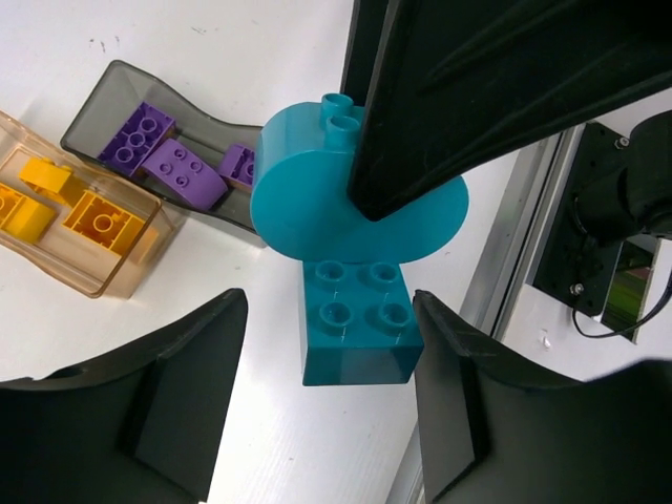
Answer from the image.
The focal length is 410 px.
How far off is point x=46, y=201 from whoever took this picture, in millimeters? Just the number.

335

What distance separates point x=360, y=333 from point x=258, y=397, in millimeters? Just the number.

252

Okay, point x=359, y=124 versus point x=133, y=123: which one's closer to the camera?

point x=359, y=124

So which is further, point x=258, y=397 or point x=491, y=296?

point x=491, y=296

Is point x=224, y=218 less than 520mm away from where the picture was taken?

Yes.

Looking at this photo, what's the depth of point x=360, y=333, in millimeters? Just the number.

110

